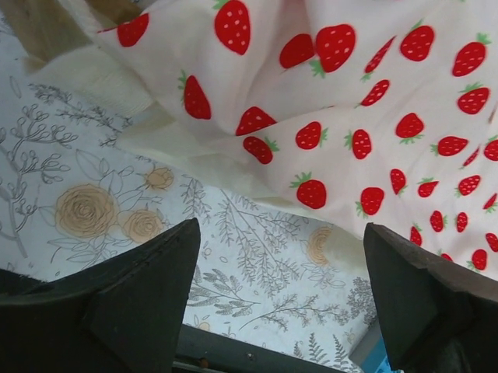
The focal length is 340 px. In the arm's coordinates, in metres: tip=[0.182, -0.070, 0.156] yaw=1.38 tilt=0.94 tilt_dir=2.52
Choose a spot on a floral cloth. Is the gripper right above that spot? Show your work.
Floral cloth: pixel (415, 113)
Where the gripper would land: (195, 204)
Gap right in the image ~ 0.076 m
Gap up in the image ~ 0.059 m
Image right, in the arm's axes = (cos(yaw), sin(yaw)) = (cos(1.38), sin(1.38)) = (0.190, 0.982)
Image up, in the arm's axes = (-sin(yaw), cos(yaw)) = (-0.982, 0.190)
Move = gap right * image right + gap up * image up = 0.076 * (0.190, 0.982) + 0.059 * (-0.982, 0.190) = (-0.043, 0.086) m
New position = tip + move = (0.182, -0.070) + (-0.043, 0.086) = (0.139, 0.016) m
Length of the move = sqrt((-0.043)**2 + 0.086**2) = 0.096 m
Lined up (within 0.02 m)? 0.096 >= 0.02, so no
